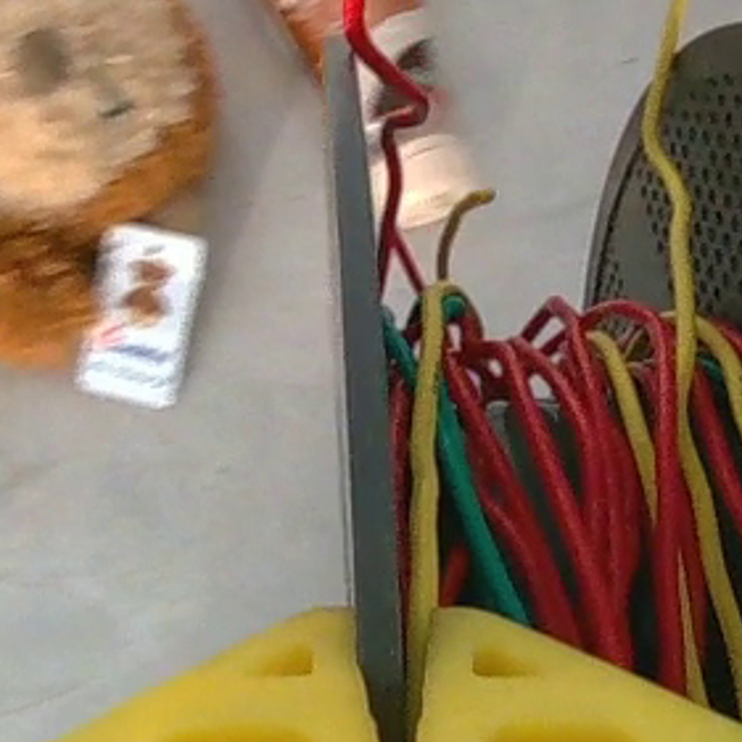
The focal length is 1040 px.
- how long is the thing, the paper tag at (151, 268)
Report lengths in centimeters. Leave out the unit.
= 5.6
